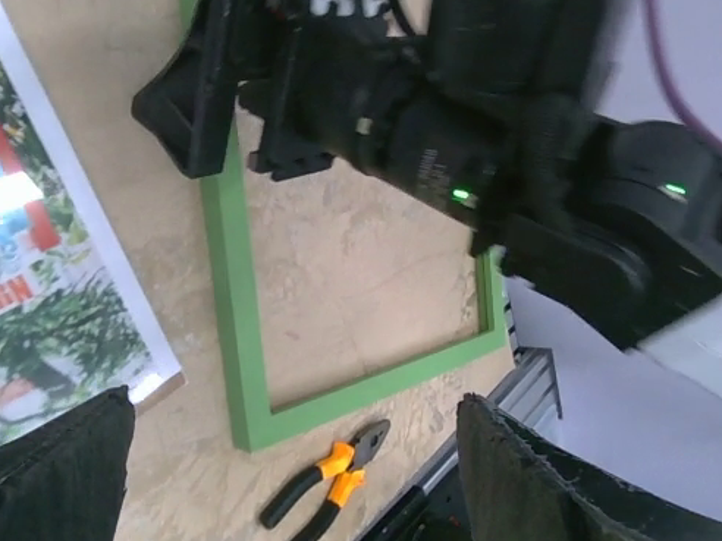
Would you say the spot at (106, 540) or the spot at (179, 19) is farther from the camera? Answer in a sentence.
Measured from the camera, the farther of the spot at (106, 540) and the spot at (179, 19) is the spot at (179, 19).
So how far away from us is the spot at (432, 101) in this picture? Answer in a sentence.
Looking through the camera, the spot at (432, 101) is about 26.7 centimetres away.
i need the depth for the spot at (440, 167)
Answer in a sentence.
Along the camera's viewing axis, the spot at (440, 167) is 26.5 centimetres out.
